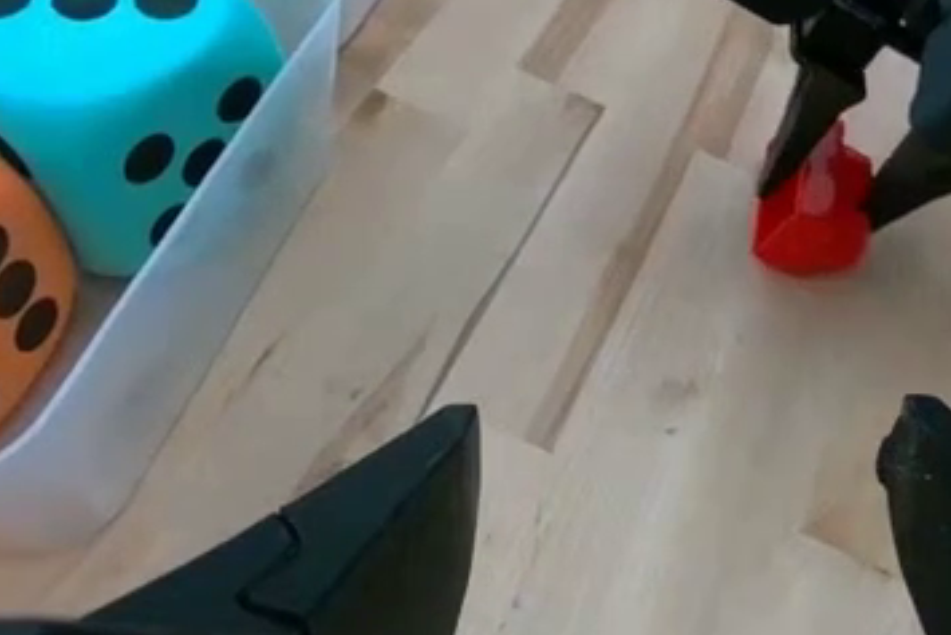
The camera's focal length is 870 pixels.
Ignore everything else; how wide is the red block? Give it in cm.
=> 5.8 cm
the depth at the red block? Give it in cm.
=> 33.0 cm
